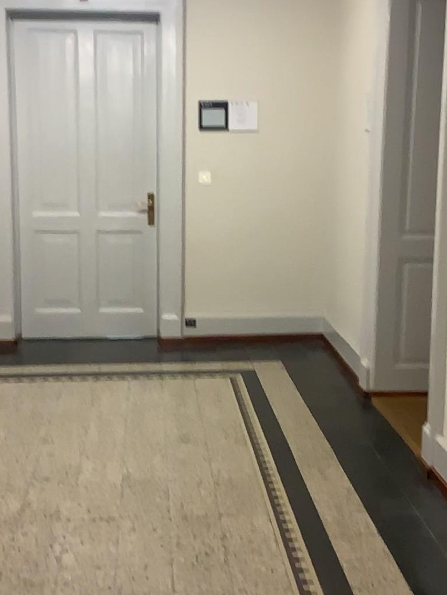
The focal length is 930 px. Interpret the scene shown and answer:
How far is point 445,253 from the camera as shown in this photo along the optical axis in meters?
3.85

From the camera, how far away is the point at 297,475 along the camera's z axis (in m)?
4.15

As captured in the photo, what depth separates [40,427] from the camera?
4.74 metres

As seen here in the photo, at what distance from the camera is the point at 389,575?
3256 millimetres

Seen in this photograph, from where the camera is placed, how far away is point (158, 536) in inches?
139

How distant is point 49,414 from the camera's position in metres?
4.96

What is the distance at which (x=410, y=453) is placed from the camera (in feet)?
14.7
